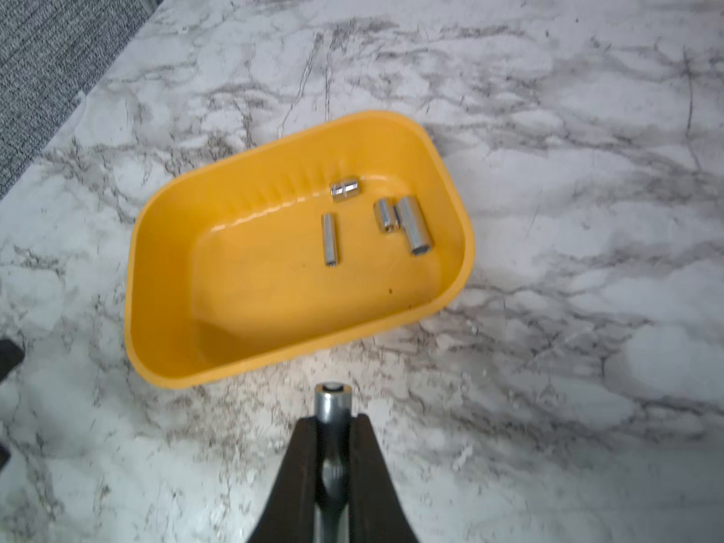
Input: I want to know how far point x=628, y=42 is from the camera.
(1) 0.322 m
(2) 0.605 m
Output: (1) 0.322 m
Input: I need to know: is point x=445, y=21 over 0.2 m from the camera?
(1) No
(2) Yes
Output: (2) Yes
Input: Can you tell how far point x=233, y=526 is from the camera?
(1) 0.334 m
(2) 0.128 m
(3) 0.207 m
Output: (3) 0.207 m
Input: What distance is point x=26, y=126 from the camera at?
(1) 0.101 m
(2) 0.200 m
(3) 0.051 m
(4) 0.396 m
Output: (4) 0.396 m
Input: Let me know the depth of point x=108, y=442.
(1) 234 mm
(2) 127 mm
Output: (1) 234 mm
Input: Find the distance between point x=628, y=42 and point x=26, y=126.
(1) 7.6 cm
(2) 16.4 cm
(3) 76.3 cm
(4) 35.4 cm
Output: (3) 76.3 cm
